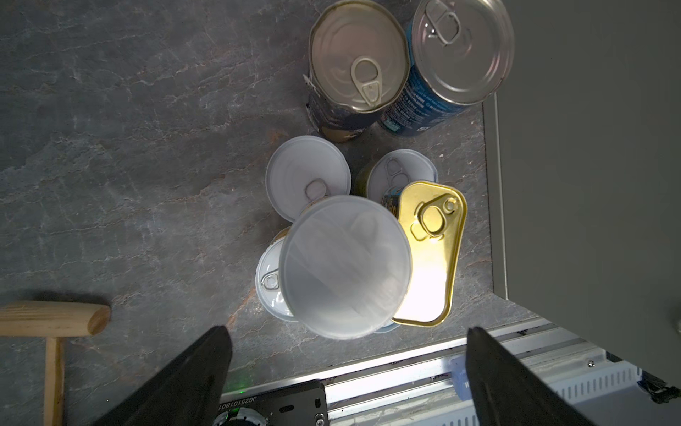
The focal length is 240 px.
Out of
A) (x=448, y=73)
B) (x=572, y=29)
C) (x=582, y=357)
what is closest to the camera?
(x=448, y=73)

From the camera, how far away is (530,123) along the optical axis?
0.24 metres

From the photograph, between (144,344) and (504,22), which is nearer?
(504,22)

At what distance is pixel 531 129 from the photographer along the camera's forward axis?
0.25 metres

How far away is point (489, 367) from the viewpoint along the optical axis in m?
0.08

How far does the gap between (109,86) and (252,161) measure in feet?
0.49

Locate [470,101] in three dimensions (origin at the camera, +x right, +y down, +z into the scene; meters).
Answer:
(0.096, -0.074, 0.182)

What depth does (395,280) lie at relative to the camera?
5.15 inches

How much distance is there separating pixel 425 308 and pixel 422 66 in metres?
0.17

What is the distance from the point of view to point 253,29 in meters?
0.26

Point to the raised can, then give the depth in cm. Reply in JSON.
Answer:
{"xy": [346, 265], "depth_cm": 12.7}

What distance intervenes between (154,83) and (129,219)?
0.434ft

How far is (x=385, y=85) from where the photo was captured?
6.85 inches

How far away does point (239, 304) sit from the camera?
0.26 metres

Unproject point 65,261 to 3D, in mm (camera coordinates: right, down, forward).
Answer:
(-277, 52, 236)

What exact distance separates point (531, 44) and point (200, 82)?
33.9 cm

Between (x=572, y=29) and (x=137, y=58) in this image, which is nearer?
(x=572, y=29)

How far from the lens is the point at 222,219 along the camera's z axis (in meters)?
0.26
